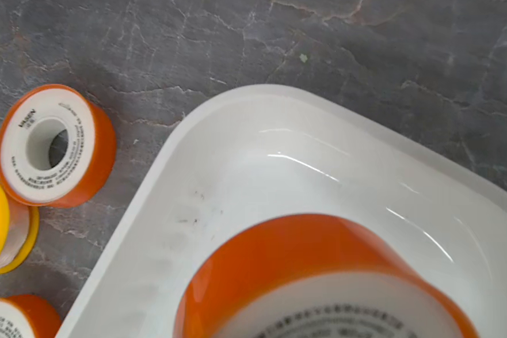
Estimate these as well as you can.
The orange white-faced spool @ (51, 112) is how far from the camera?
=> Its depth is about 242 millimeters.
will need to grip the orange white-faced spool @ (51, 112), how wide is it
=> About 76 millimeters, judging by the image.
